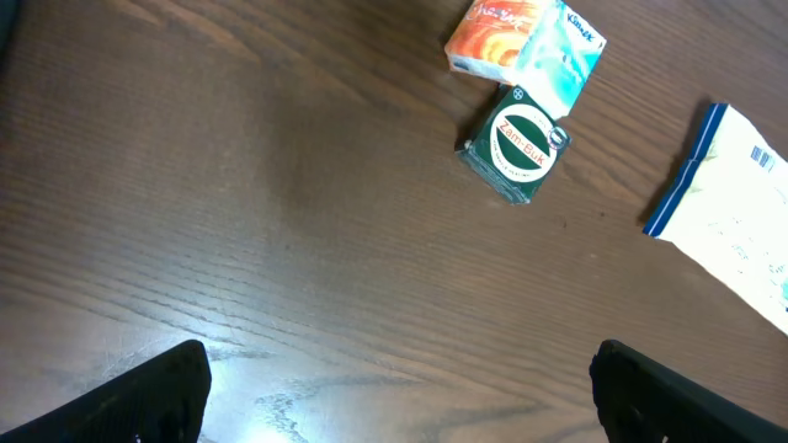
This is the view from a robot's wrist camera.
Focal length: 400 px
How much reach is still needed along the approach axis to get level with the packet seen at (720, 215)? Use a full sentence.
The along-axis distance from the fingertips to the packet seen at (720, 215) works out to 10.2 inches.
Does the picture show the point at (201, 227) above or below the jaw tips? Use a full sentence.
In the picture, the point at (201, 227) is above the jaw tips.
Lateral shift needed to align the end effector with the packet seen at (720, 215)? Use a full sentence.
The lateral move that lines the hand up with the packet seen at (720, 215) is 11.7 inches to the right.
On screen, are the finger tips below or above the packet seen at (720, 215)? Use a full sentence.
In the shot, the finger tips are below the packet seen at (720, 215).
